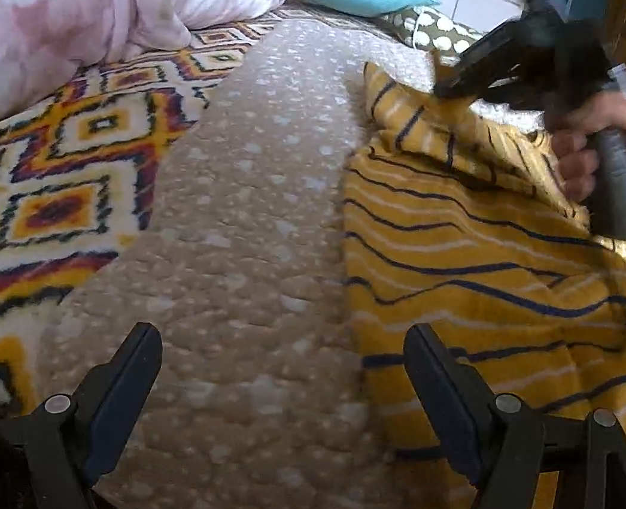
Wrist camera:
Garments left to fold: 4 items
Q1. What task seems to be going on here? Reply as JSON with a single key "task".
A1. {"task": "folding or spreading out a striped cloth item on a bed"}

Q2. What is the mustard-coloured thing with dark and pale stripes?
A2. It is a piece of striped cloth, possibly a garment.

Q3. The surface at (440, 492) vs the beige bedspread near (251, 234), which is nearer the lens?
A3. the surface at (440, 492)

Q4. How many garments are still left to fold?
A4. 4 items

Q5. Estimate depth: the patterned blanket near (6, 211). [mm] A rough figure will do.
A5. 181 millimetres

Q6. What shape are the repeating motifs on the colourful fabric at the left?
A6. They are mostly nested diamonds with zigzag edges.

